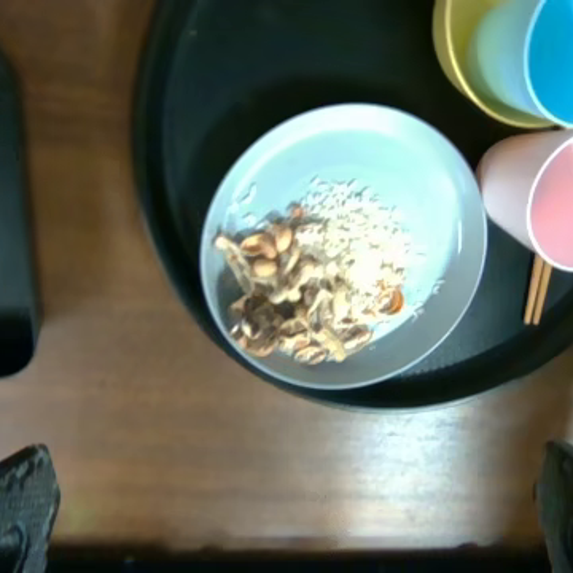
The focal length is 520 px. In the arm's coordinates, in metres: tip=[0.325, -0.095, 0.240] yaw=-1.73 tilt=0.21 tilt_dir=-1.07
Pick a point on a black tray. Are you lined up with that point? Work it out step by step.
Black tray: at (252, 61)
Spot straight below the gripper: (233, 219)
Error right in the picture ≈ 0.014 m
Error up in the picture ≈ 0.091 m
Picture right, in the arm's axes = (cos(yaw), sin(yaw)) = (cos(-1.73), sin(-1.73)) = (-0.159, -0.987)
Picture up, in the arm's axes = (-sin(yaw), cos(yaw)) = (0.987, -0.159)
Move = error right × picture right + error up × picture up = 0.014 × (-0.159, -0.987) + 0.091 × (0.987, -0.159) = (0.088, -0.028) m
Target = tip + move = (0.325, -0.095) + (0.088, -0.028) = (0.413, -0.123) m
Length of the move = √(0.088² + (-0.028)²) = 0.092 m
Lined up (within 0.02 m)? 0.092 ≥ 0.02, so no
